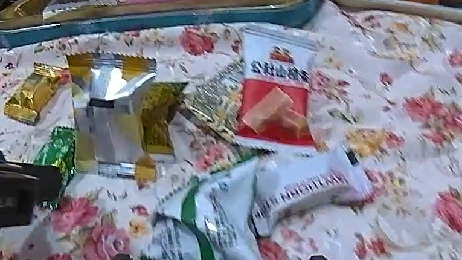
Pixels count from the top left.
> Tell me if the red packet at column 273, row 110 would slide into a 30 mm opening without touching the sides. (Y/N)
N
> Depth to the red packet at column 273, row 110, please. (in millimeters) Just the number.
262
